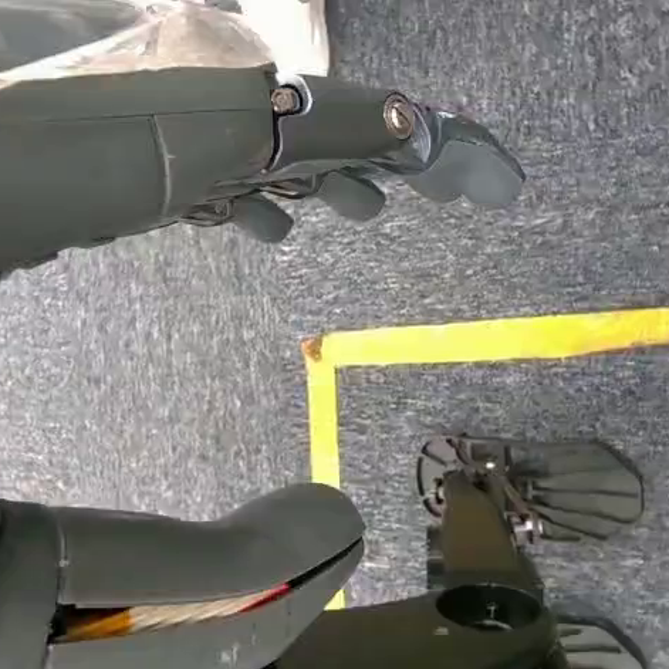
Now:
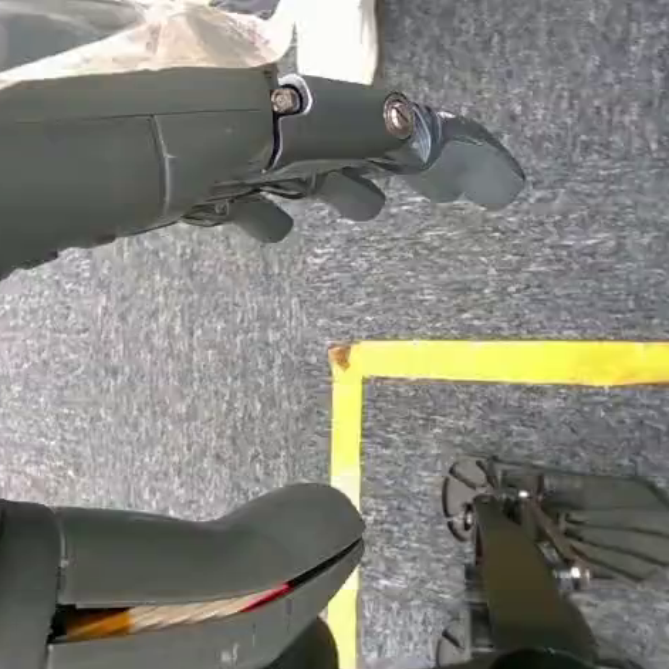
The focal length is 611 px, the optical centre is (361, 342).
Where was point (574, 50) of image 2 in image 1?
[512, 41]
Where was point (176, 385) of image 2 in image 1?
[158, 390]
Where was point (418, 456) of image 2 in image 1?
[392, 440]
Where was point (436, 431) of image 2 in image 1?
[408, 413]
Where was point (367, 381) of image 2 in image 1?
[339, 371]
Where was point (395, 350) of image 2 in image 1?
[364, 338]
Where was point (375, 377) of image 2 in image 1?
[347, 366]
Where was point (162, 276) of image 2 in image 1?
[138, 284]
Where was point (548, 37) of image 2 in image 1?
[488, 30]
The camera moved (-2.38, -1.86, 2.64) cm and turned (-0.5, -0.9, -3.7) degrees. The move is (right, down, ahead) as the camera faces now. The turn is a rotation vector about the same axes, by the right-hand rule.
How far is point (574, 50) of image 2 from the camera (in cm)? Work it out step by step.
Same point in image 1: (512, 41)
Lens distortion: small
Corrected for the turn = (512, 41) rotated by (0.5, 0.9, 3.7) degrees = (542, 44)
Parallax in x = 542 - 574 = -32 px
Pixels from centre = 542 - 361 = 181 px
Depth = (focal length * move right - pixels from centre * move ahead) / parallax = (611 * (-2.38) - 181 * 2.64) / (-32) = (-1454.18 - 477.84) / (-32) = -1932.02 / (-32) = 60.4 cm
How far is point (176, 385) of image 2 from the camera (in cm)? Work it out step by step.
Same point in image 1: (158, 390)
Lens distortion: small
Corrected for the turn = (158, 390) rotated by (0.5, 0.9, 3.7) degrees = (166, 372)
Parallax in y = 372 - 385 = -13 px
Pixels from centre = 372 - 342 = 30 px
Depth = (focal length * move down - pixels from centre * move ahead) / parallax = (611 * (-1.86) - 30 * 2.64) / (-13) = (-1136.46 - 79.2) / (-13) = -1215.66 / (-13) = 93.5 cm
